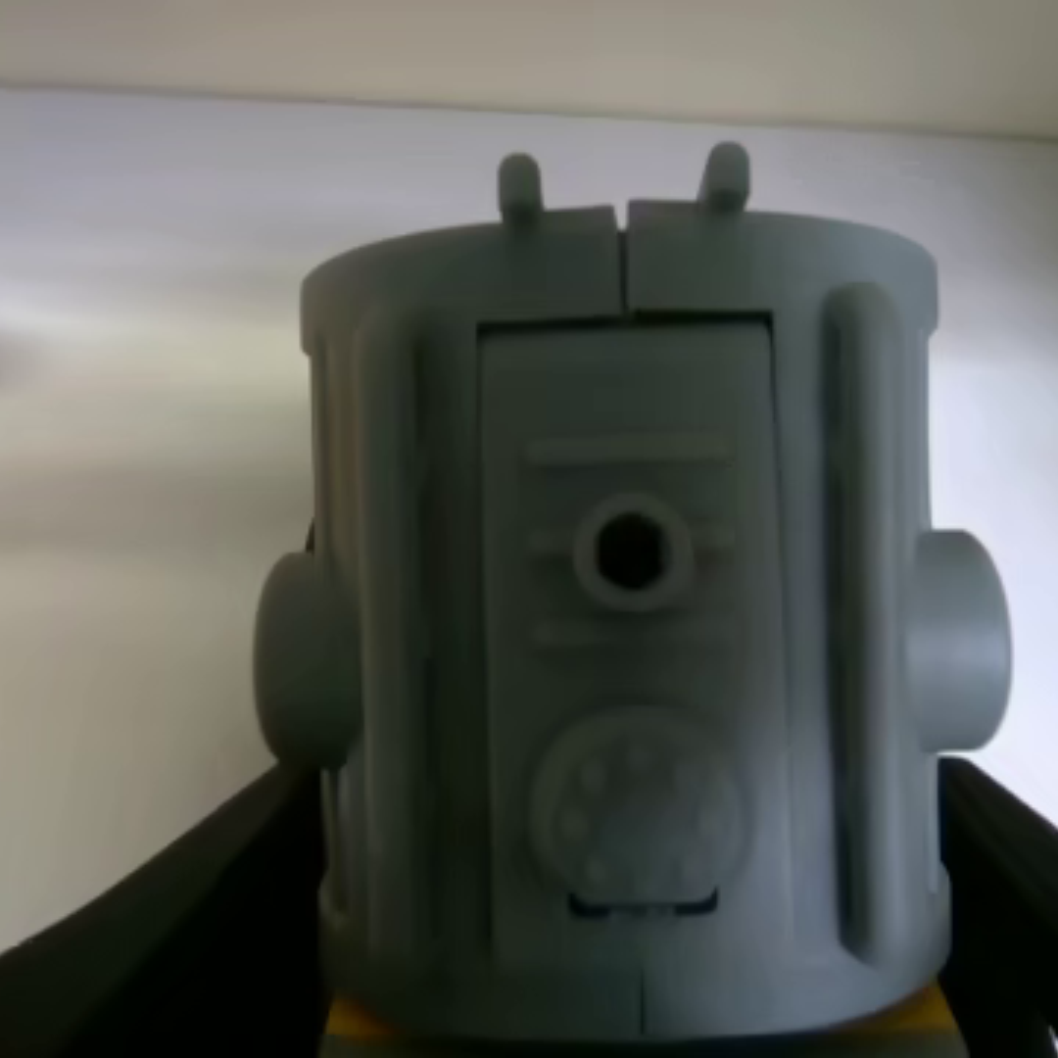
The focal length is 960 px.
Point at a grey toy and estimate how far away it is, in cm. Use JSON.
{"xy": [636, 633], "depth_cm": 6.3}
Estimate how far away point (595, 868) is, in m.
0.06
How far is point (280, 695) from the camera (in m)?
0.07
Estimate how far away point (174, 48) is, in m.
0.19
